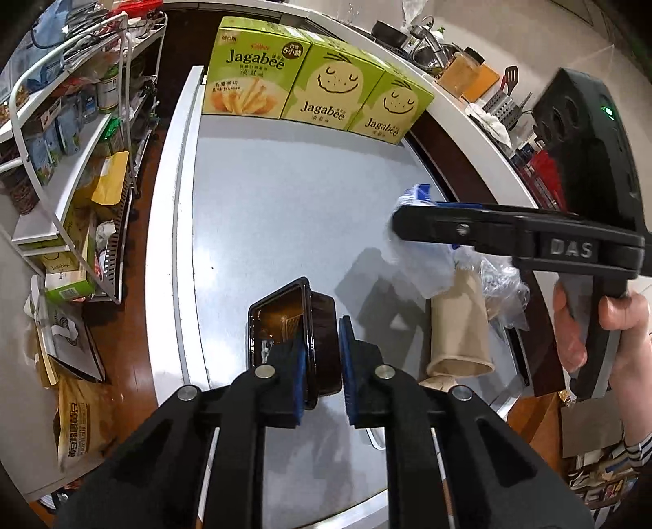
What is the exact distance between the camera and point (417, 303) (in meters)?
0.23

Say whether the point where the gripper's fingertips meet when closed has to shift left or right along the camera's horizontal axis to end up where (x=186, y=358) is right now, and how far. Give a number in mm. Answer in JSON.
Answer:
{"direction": "left", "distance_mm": 82}

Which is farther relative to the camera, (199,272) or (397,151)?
(397,151)

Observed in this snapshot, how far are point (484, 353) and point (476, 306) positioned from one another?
41mm

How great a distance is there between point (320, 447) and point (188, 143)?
0.28m

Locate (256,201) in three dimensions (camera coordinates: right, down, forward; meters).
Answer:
(-0.058, -0.056, 0.206)

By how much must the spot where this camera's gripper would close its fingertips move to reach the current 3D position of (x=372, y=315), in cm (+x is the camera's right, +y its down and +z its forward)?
(4.1, 0.6, 6.8)

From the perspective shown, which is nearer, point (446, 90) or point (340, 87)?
point (340, 87)

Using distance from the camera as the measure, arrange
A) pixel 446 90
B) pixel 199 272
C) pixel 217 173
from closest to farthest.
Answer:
pixel 199 272 < pixel 217 173 < pixel 446 90

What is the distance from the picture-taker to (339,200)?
0.25 meters

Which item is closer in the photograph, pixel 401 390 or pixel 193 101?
pixel 401 390

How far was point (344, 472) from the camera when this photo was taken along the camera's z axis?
12.9 centimetres

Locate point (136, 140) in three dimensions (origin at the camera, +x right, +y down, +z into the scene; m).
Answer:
(-0.817, -0.550, 0.764)

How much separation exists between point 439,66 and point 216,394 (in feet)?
4.10

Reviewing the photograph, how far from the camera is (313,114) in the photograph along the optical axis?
11.29 inches

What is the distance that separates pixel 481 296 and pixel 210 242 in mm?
229

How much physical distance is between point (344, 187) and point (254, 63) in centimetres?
17.6

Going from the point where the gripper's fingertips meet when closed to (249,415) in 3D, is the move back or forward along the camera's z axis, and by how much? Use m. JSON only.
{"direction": "back", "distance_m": 0.073}

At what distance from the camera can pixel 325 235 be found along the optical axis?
0.22 meters

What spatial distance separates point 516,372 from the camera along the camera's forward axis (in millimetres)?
245

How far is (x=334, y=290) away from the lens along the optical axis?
0.642ft

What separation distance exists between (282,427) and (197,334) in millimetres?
99

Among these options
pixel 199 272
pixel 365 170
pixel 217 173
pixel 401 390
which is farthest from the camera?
pixel 365 170

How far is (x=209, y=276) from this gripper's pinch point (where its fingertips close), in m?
0.09

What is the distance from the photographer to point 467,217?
101mm

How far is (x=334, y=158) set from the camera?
0.927 ft

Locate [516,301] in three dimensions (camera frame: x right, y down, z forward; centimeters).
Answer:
(22.5, 4.1, 22.6)
